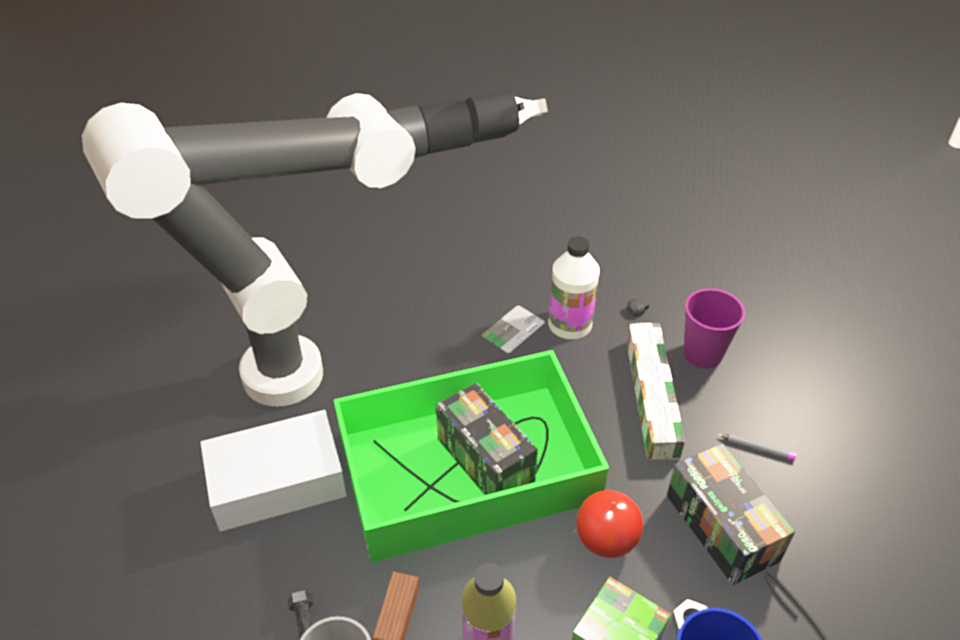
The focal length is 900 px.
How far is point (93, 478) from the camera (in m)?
1.17
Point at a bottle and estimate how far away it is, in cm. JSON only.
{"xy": [488, 605], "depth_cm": 90.7}
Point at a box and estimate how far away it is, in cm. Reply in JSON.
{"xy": [272, 470], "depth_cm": 110.5}
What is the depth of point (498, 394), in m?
1.25
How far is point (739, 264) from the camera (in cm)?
145.3
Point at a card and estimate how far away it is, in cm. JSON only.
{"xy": [513, 329], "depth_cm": 135.0}
